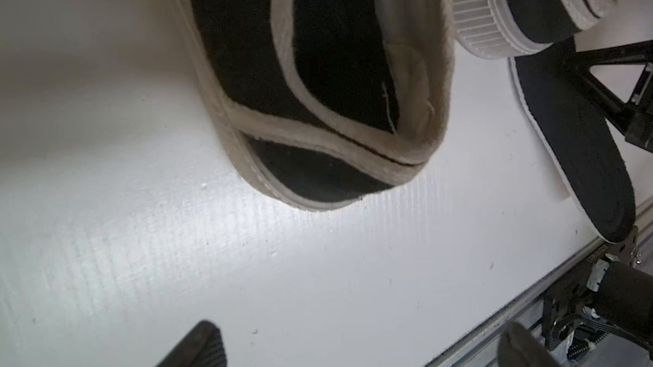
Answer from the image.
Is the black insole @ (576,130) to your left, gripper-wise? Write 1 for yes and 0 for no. 0
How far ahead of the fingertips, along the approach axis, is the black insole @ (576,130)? ~22.8 cm
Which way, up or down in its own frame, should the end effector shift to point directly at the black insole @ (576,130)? down
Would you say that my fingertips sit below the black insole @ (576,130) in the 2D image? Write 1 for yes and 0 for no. 1
